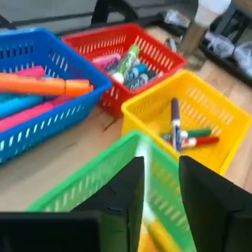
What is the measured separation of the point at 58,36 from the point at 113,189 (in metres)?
0.33

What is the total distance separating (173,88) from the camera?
30.6 centimetres

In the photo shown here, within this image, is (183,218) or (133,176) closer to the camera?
(133,176)

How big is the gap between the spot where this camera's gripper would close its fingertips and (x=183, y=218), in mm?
117

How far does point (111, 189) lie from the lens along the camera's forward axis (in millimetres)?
71

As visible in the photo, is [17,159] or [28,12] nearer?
[17,159]

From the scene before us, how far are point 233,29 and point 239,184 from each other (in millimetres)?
2630

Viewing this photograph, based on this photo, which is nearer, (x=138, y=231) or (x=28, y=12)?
(x=138, y=231)

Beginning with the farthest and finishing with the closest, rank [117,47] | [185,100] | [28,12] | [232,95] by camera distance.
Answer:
[28,12] → [232,95] → [117,47] → [185,100]

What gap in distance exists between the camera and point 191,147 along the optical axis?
0.29 metres

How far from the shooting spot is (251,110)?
428 mm

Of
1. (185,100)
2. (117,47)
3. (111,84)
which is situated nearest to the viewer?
(111,84)

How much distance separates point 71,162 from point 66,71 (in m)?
0.11

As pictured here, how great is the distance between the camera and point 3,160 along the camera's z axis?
19.2 cm

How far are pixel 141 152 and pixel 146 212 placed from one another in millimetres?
53

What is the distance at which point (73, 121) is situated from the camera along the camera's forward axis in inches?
9.58

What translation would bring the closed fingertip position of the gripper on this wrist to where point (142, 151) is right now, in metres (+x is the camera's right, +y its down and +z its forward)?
(-0.003, 0.003, 0.096)

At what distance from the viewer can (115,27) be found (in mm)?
339

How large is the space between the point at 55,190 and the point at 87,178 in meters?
0.03

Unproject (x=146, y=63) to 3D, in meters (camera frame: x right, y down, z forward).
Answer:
(0.035, -0.102, 0.374)

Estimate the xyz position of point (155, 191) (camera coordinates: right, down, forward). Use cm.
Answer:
(2.7, 6.1, 21.0)

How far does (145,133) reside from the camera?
20.8 centimetres

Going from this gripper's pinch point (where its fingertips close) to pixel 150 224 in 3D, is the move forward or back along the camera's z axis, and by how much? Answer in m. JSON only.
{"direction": "forward", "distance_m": 0.086}

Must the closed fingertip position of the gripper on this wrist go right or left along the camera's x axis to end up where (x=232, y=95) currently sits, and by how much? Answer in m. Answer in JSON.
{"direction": "right", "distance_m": 0.197}

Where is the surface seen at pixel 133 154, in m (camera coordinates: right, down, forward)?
(0.007, 0.026, 0.209)

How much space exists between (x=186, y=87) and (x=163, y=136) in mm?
91

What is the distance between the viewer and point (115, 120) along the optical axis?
0.28 meters
